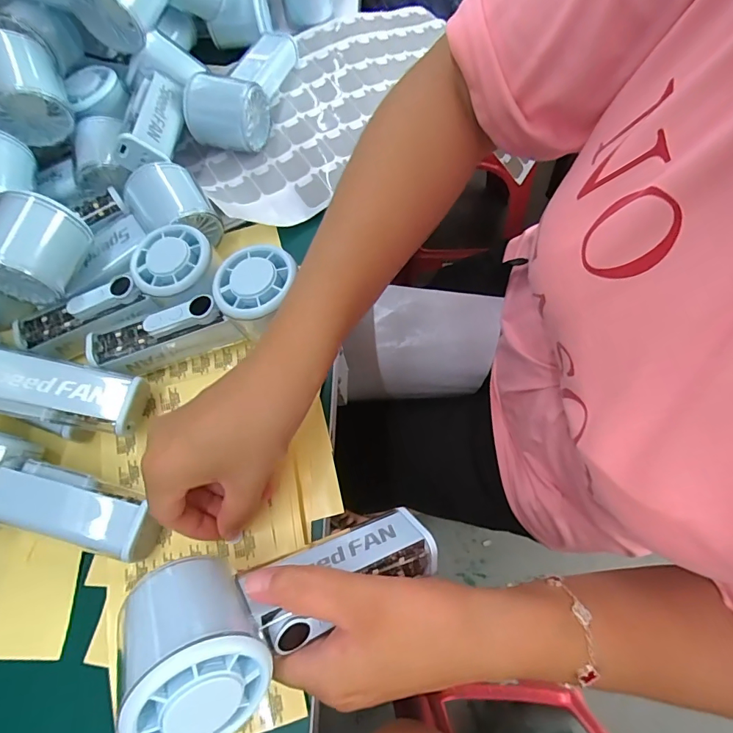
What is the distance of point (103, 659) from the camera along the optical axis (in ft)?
0.864

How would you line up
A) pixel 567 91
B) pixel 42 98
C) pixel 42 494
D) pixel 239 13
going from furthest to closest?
pixel 239 13 → pixel 42 98 → pixel 42 494 → pixel 567 91

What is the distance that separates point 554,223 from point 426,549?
19.5 cm

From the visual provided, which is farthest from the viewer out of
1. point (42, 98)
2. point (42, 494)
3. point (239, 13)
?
point (239, 13)

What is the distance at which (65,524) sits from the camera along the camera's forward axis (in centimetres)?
26.0

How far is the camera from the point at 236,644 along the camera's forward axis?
0.568 ft

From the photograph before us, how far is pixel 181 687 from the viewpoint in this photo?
6.49 inches

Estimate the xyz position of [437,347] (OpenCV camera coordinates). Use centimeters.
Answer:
(8.3, -2.2, 49.5)

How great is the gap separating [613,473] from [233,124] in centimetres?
40.1

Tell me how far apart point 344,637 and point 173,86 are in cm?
44.9

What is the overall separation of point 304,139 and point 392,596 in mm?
399

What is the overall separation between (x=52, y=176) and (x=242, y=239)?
169 mm

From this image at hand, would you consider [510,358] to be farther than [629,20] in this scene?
Yes

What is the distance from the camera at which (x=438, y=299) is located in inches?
19.15

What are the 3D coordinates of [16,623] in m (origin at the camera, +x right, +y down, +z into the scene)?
(-0.218, 0.161, 0.273)

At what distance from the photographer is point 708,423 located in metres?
0.182

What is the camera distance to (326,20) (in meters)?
0.487

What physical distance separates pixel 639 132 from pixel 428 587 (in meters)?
0.229

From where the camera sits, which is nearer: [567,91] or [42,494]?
[567,91]

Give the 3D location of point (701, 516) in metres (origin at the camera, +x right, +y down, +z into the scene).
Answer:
(0.151, 0.068, 0.190)

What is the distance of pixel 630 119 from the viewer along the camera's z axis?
8.02 inches

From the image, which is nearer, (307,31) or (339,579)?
(339,579)

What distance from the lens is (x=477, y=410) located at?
20.67 inches
